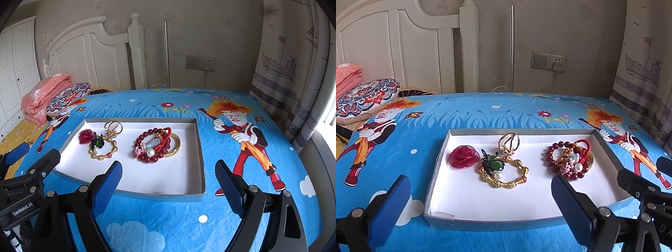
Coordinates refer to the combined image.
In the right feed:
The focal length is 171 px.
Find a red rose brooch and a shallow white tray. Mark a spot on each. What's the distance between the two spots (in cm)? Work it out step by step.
Red rose brooch: at (463, 157), depth: about 25.2 cm
Shallow white tray: at (437, 168), depth: about 22.4 cm
Gap across the image: about 3.4 cm
Depth gap = 25.2 - 22.4 = 2.8 cm
Total distance = sqrt(gap across the image^2 + depth gap^2) = sqrt(3.4^2 + 2.8^2) = 4.4 cm
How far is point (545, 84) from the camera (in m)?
0.80
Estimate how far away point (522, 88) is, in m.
0.84
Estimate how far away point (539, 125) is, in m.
0.37
